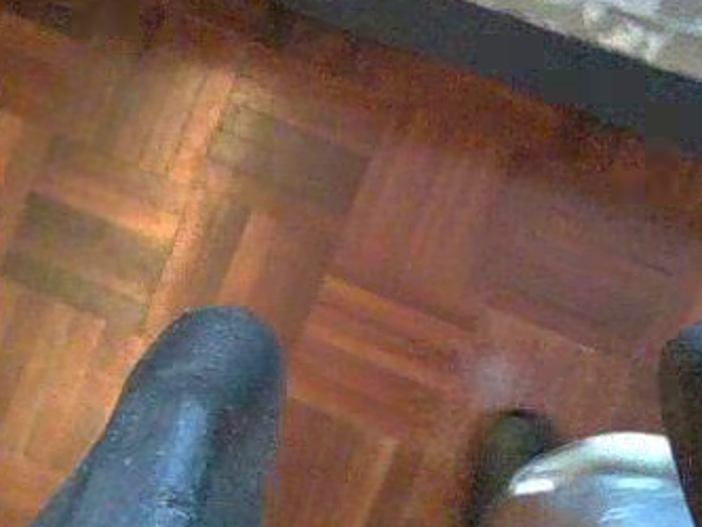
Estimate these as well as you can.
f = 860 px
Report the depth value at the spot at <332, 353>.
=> Estimated at 68.5 centimetres.
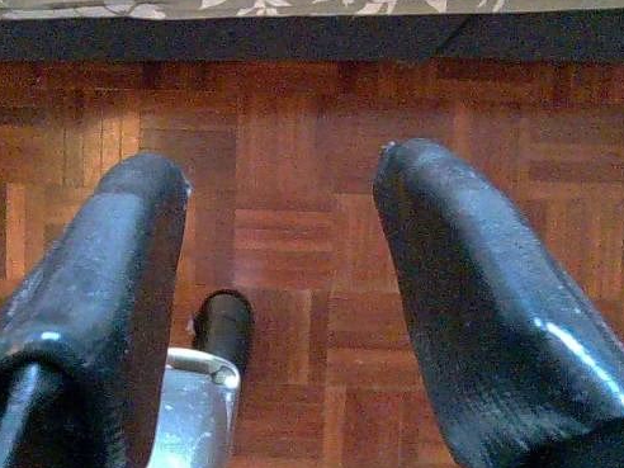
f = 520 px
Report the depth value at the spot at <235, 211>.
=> Estimated at 67.3 centimetres.
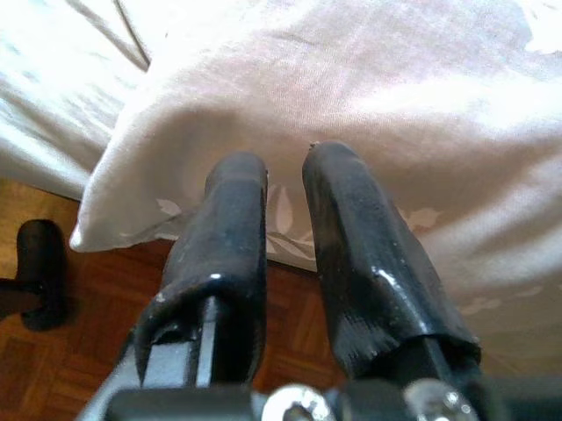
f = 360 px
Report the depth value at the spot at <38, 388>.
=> Estimated at 68.9 centimetres.
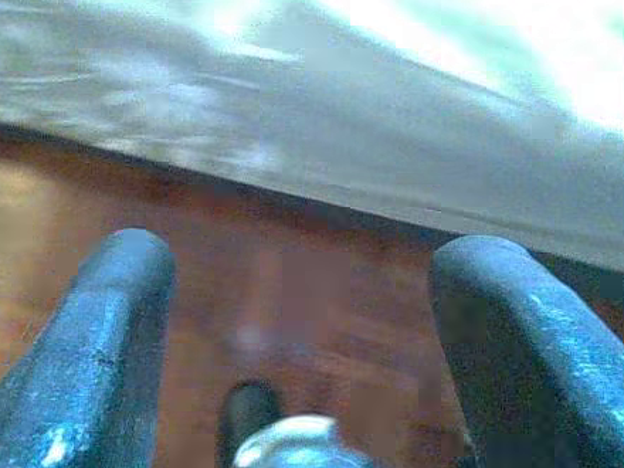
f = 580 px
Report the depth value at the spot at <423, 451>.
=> Estimated at 65.5 centimetres.
